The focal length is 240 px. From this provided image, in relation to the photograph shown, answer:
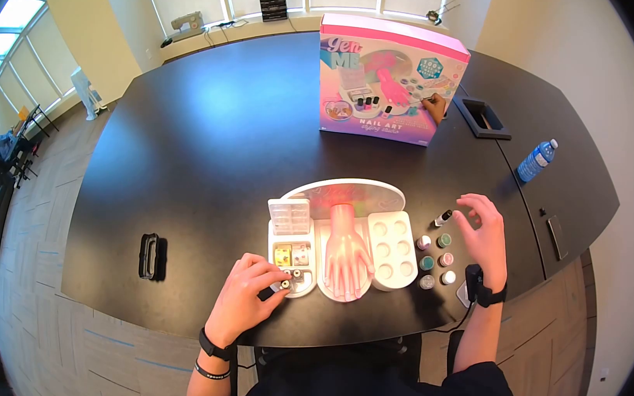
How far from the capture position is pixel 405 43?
36.5cm

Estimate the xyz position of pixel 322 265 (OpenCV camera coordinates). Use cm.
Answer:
(1.1, 12.8, 44.0)

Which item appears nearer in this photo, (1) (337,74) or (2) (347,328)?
(2) (347,328)

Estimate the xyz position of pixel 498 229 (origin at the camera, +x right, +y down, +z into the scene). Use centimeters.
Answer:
(29.2, 4.7, 29.7)

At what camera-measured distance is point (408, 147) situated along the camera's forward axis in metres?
0.627

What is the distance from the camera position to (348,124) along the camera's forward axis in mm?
597

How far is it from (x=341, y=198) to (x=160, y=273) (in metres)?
0.442

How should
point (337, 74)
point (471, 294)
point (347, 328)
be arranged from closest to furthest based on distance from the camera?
point (471, 294) → point (347, 328) → point (337, 74)

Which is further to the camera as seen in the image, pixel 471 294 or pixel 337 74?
pixel 337 74

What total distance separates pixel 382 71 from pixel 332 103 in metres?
0.152

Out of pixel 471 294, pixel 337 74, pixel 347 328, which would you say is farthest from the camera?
pixel 337 74

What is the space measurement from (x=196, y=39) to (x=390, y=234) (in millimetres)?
2634

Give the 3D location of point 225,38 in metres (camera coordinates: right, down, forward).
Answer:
(-0.925, -1.655, 1.922)

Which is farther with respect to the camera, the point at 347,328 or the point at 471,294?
the point at 347,328

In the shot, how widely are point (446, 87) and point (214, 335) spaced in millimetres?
650

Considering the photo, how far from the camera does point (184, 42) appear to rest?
1856 mm

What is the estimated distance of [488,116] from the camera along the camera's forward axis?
0.732 m

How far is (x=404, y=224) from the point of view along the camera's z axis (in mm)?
462

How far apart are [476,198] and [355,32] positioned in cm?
37.6

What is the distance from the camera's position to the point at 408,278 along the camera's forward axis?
0.420 m

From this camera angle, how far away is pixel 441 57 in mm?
371

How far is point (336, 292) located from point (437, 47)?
0.502m

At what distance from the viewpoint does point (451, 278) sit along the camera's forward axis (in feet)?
1.449
